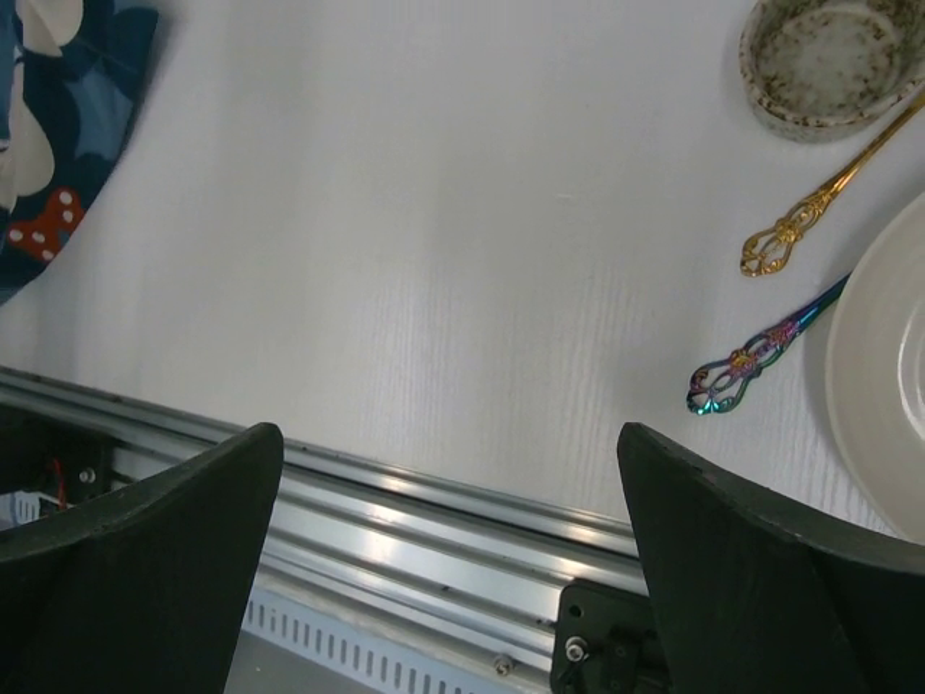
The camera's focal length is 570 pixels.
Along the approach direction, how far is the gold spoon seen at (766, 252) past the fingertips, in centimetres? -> 13 centimetres
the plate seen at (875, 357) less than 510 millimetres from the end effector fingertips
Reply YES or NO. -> YES
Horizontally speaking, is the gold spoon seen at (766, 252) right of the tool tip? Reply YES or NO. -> YES
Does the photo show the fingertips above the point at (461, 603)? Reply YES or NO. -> YES
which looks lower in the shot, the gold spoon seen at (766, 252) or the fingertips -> the fingertips
